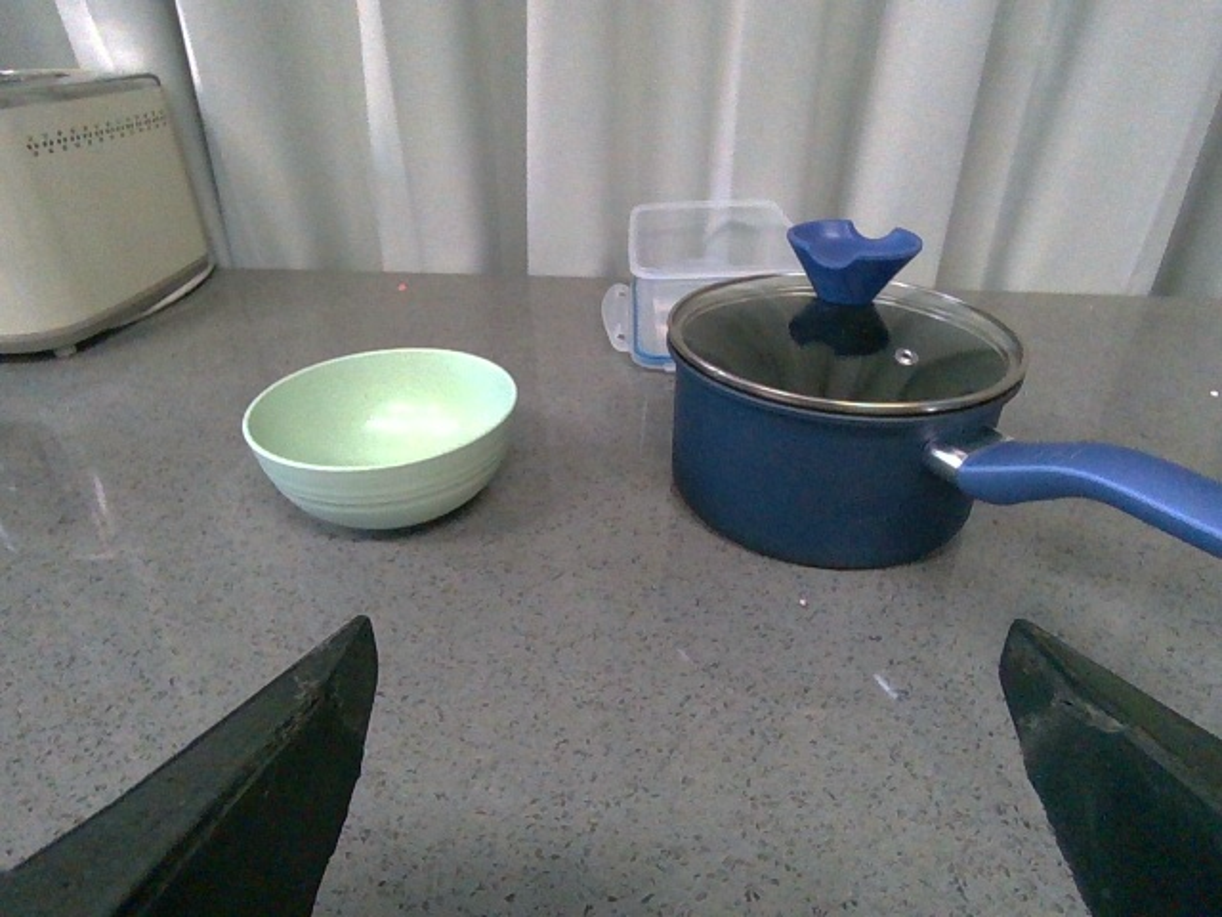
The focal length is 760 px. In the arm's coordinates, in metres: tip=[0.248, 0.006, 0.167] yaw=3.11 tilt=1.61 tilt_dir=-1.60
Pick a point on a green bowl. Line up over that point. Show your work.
Green bowl: pixel (382, 432)
Going straight down, the gripper lands: below the picture
Gap right in the picture ~ -0.143 m
Gap up in the picture ~ 0.312 m
Picture right, in the arm's axes = (cos(yaw), sin(yaw)) = (cos(3.11), sin(3.11)) = (-1.000, 0.032)
Picture up, in the arm's axes = (-sin(yaw), cos(yaw)) = (-0.032, -1.000)
Move = gap right * picture right + gap up * picture up = -0.143 * (-1.000, 0.032) + 0.312 * (-0.032, -1.000) = (0.133, -0.317) m
Goal = tip + move = (0.248, 0.006) + (0.133, -0.317) = (0.381, -0.311) m
Distance to move = sqrt(0.133**2 + (-0.317)**2) = 0.344 m
Already lined up (within 0.02 m)? 0.344 >= 0.02, so no
